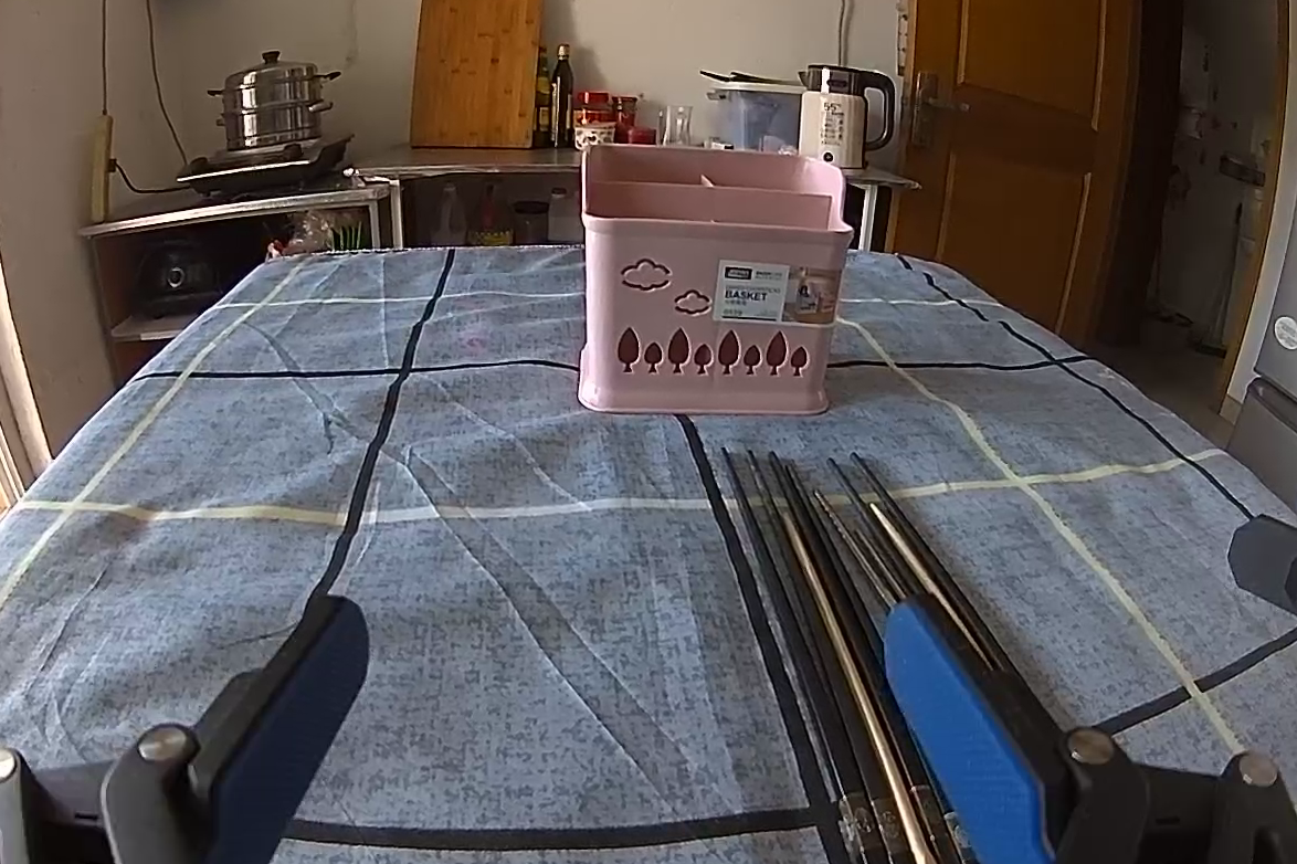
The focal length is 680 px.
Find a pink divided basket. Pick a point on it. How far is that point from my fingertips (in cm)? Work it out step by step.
Where the fingertips would meet: pixel (621, 589), depth: about 13.1 cm
Pink divided basket: pixel (715, 257), depth: about 34.7 cm
Ahead = object depth - fingertip depth = 34.7 - 13.1 = 21.6 cm
Right of the fingertips: about 4.9 cm
Down from the fingertips: about -11.5 cm
Straight-line distance = sqrt(ahead^2 + right^2 + down^2) = sqrt(21.6^2 + 4.9^2 + (-11.5)^2) = 25.0 cm
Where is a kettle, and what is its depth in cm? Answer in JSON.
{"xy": [831, 128], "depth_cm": 128.8}
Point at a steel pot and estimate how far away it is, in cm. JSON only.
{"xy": [273, 103], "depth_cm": 120.4}
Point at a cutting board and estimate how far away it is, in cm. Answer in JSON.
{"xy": [475, 28], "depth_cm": 145.1}
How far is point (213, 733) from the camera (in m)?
0.064
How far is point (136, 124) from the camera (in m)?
1.213
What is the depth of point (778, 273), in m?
0.352
